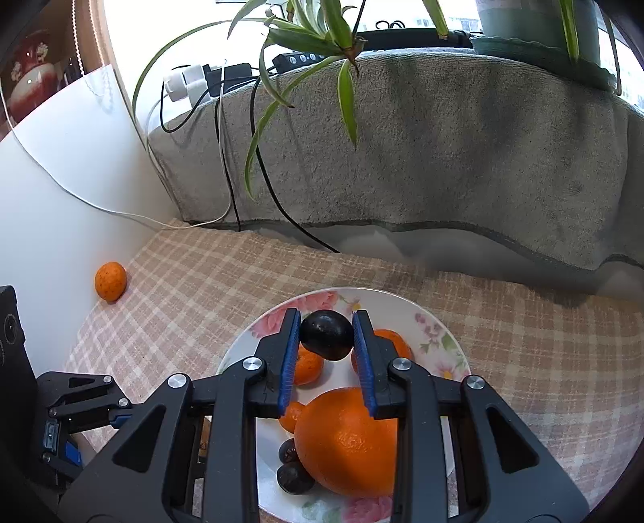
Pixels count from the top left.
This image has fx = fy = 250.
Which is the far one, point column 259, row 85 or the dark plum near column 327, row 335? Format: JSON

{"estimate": "point column 259, row 85"}

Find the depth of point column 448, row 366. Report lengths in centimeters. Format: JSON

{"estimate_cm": 13.4}

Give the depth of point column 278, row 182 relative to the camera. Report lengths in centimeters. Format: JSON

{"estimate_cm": 27.6}

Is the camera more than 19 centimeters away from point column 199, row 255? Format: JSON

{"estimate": true}

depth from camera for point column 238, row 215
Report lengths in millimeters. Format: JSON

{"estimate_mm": 343}

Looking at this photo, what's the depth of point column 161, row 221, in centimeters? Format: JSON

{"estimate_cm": 43.8}

